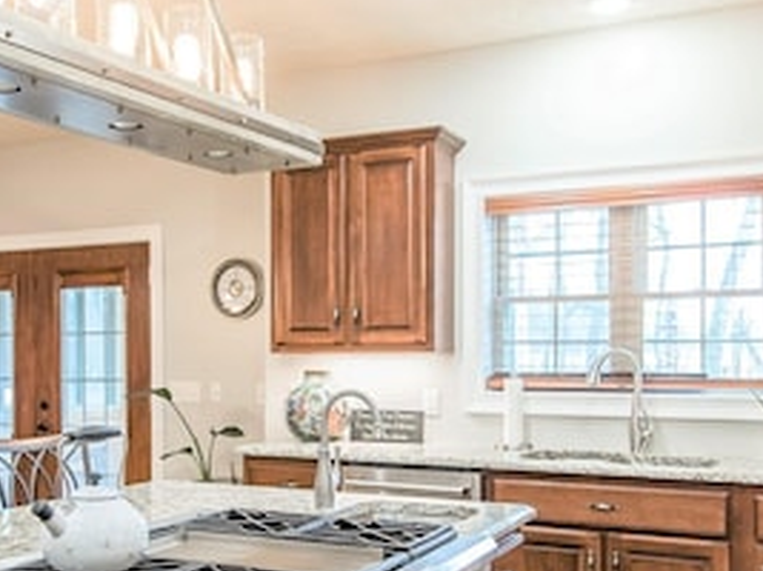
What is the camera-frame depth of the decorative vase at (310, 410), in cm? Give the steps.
Edge pixels: (316, 369), (300, 441)
True span across the view ≈ 35.0 cm
Span in the image = √((316 - 300)² + (441 - 369)²) = 74 px
Focal length ≈ 990 px
Distance = focal length × true span / span in the image = 990 × 35.0 / 74 = 468.2 cm
